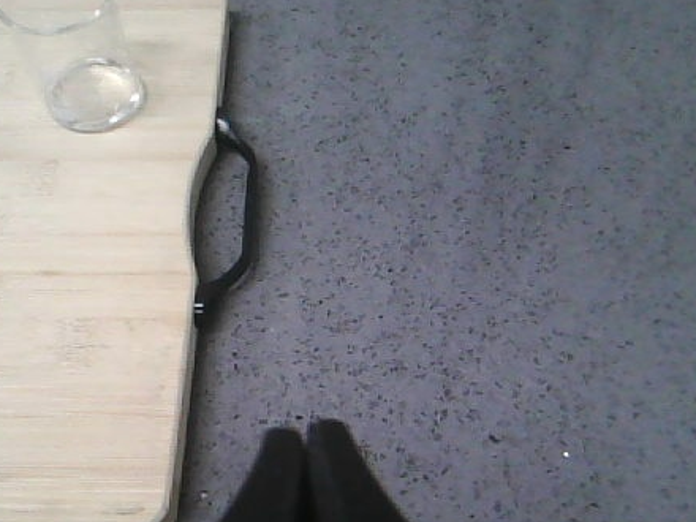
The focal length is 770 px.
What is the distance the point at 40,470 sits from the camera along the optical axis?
0.25 metres

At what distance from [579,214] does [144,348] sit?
19.3cm

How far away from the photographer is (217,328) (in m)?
0.31

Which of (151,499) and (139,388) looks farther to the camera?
(139,388)

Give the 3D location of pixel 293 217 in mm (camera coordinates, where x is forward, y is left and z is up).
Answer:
(341, 24, 19)

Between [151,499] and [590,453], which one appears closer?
[151,499]

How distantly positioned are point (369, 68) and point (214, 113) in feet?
0.29

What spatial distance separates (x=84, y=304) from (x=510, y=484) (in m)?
0.17

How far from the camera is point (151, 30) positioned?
1.251 ft

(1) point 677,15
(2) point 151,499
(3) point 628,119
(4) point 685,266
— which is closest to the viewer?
(2) point 151,499

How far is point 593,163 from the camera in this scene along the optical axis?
359 mm

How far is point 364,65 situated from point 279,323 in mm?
154

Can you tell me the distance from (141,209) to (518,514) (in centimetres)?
18.7

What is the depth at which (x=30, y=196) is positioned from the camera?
323mm

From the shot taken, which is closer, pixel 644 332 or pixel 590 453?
pixel 590 453

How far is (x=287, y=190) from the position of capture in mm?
349

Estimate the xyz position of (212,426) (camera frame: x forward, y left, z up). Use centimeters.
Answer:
(28.6, 5.0, -6.2)

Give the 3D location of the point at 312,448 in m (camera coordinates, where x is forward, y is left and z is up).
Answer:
(0.105, 0.005, -0.026)

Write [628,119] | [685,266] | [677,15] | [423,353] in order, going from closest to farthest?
1. [423,353]
2. [685,266]
3. [628,119]
4. [677,15]

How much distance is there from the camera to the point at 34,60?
12.25 inches

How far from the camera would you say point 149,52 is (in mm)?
372

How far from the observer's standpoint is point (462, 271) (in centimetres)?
32.6

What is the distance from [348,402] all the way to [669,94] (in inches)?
8.81
